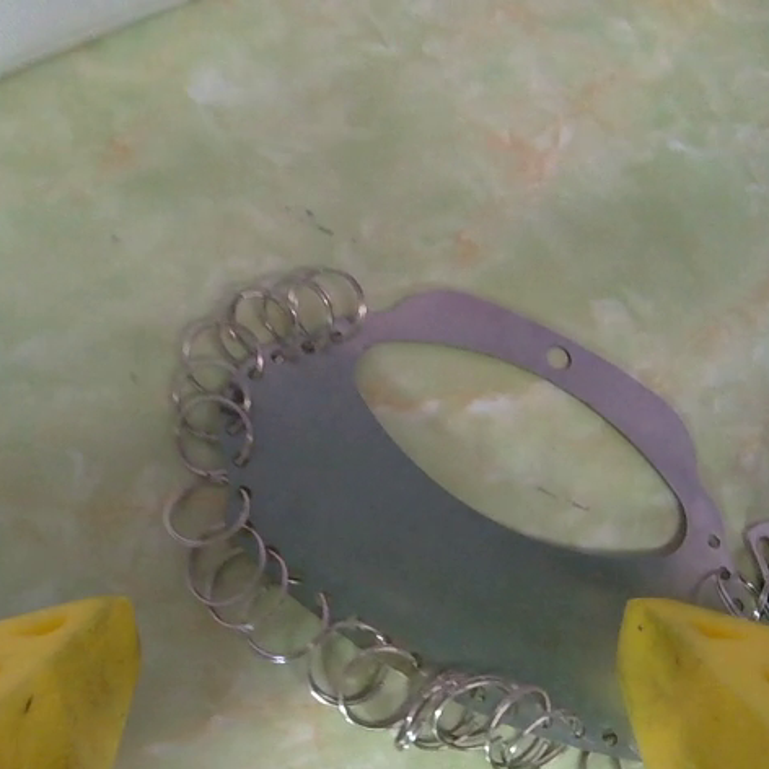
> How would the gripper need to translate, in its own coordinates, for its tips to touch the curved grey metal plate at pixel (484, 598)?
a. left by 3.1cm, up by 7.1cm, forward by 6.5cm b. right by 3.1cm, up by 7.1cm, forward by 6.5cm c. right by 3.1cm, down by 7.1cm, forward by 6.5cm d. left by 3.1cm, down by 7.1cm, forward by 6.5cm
c
